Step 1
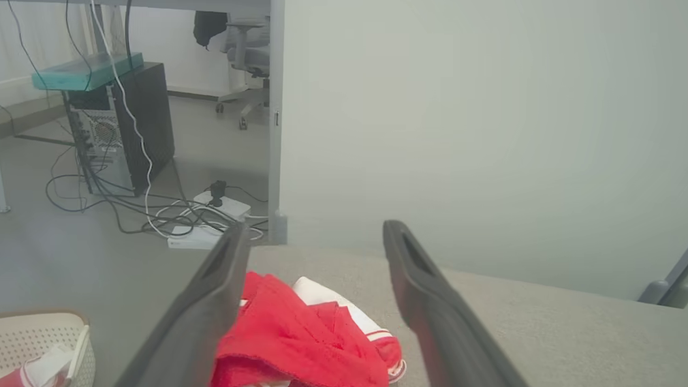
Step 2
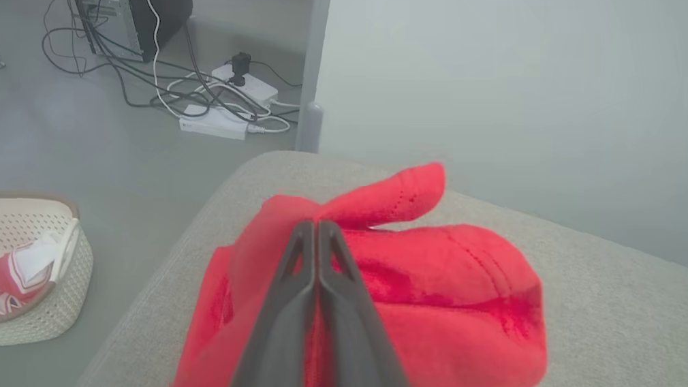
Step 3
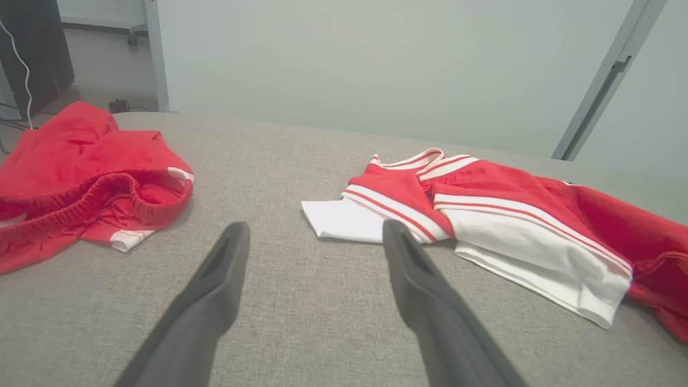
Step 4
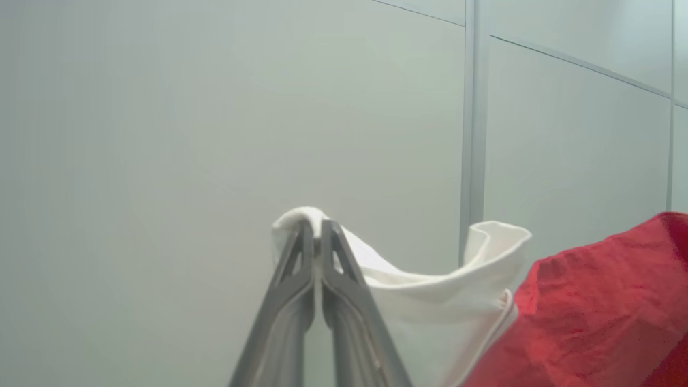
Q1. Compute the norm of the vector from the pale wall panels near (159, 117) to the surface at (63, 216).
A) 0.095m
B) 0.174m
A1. B

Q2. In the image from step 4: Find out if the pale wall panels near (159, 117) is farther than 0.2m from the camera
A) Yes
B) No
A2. A

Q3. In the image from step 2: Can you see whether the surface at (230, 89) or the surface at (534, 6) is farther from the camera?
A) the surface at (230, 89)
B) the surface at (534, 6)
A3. A

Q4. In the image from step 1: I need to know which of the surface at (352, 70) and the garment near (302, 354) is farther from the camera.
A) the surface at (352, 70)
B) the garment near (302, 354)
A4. A

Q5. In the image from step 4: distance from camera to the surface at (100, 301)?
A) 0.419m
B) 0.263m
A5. A

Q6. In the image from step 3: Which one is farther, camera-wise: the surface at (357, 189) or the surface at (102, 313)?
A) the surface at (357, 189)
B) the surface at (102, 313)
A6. A

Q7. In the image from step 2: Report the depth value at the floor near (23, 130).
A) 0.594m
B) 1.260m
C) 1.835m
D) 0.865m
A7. D

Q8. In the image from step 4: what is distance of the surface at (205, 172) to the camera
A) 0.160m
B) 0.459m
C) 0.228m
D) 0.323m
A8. B

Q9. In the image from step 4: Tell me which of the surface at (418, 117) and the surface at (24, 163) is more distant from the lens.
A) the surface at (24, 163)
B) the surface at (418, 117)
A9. B

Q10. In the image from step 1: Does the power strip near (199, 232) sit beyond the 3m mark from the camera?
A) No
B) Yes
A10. A

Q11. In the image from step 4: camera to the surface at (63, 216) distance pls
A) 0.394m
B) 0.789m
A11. A

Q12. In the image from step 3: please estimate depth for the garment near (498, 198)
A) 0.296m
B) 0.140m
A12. A

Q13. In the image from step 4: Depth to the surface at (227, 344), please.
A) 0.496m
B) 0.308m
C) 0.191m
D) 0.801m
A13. A

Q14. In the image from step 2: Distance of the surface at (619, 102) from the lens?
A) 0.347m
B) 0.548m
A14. B

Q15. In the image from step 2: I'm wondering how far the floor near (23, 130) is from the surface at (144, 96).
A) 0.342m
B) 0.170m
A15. A

